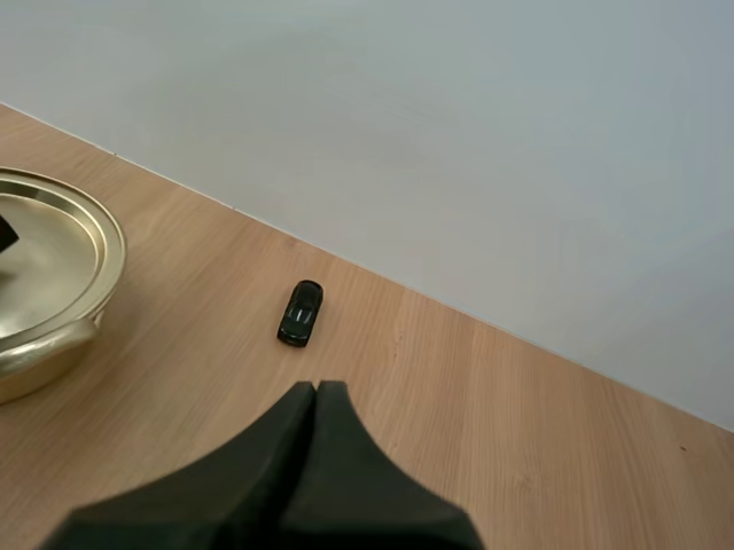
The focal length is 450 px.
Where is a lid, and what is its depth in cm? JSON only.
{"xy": [62, 268], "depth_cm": 27.2}
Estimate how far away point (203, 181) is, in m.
0.47
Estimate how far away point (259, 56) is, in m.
0.37
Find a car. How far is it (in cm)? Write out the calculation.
Position in the image: (304, 304)
Endpoints: (287, 308), (315, 318)
Apparent size = √((315 − 287)² + (318 − 308)²) = 30 px
Physical size ≈ 2.5 cm
Depth = focal length × physical size / apparent size = 450 × 2.5 / 30 = 37.5 cm
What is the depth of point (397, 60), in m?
0.34
